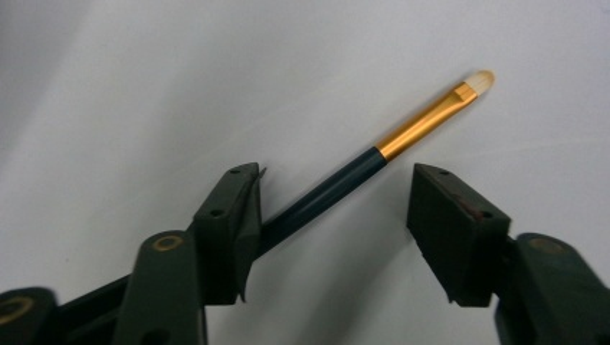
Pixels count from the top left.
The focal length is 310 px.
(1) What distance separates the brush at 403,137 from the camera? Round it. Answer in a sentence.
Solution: The depth is 4 inches.
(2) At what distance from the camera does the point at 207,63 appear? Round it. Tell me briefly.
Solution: 4 inches or so.
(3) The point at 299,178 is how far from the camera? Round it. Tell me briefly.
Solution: Looks like 4 inches.
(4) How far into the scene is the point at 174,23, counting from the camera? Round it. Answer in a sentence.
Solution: I'd say 4 inches.
